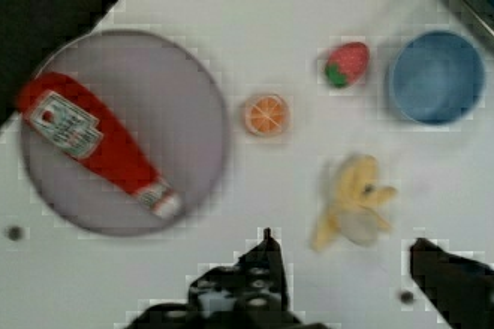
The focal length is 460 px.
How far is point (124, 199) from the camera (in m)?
0.581
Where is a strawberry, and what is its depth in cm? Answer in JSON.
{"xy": [348, 63], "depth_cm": 55.8}
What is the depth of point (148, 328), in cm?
9.9
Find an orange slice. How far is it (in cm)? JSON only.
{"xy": [265, 108], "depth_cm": 58.2}
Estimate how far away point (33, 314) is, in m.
0.582
